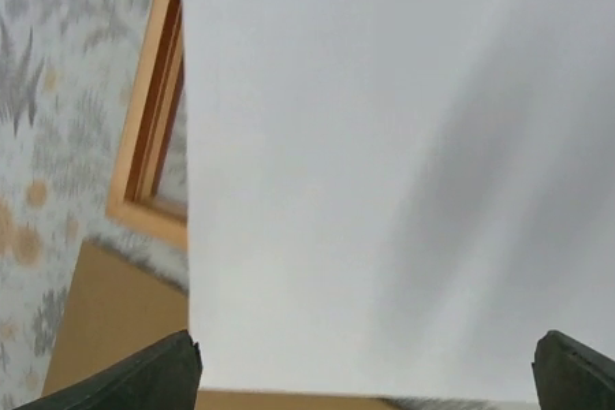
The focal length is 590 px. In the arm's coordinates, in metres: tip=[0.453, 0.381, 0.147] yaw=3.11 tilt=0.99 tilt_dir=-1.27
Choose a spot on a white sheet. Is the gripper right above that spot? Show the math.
White sheet: pixel (589, 138)
Where the gripper would land: (501, 320)
Offset right in the picture: about 0.041 m
Offset up in the picture: about 0.079 m
Picture right, in the arm's axes = (cos(yaw), sin(yaw)) = (cos(3.11), sin(3.11)) = (-1.000, 0.032)
Picture up, in the arm's axes = (-sin(yaw), cos(yaw)) = (-0.032, -1.000)
Move = offset right * picture right + offset up * picture up = 0.041 * (-1.000, 0.032) + 0.079 * (-0.032, -1.000) = (-0.044, -0.078) m
New position = tip + move = (0.453, 0.381) + (-0.044, -0.078) = (0.409, 0.303) m
Distance to move = sqrt((-0.044)^2 + (-0.078)^2) = 0.090 m
Lined up (within 0.02 m)? 0.090 >= 0.02, so no
